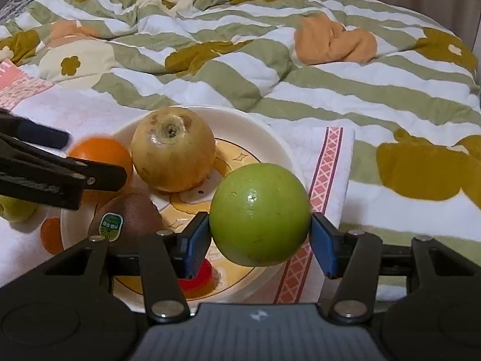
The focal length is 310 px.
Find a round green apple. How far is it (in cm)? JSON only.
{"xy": [259, 209], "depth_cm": 12.3}
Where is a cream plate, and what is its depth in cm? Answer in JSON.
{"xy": [245, 141], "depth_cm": 29.1}
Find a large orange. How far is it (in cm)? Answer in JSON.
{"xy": [94, 148], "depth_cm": 22.5}
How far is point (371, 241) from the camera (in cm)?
9.1
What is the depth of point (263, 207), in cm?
12.3
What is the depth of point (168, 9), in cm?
96.4
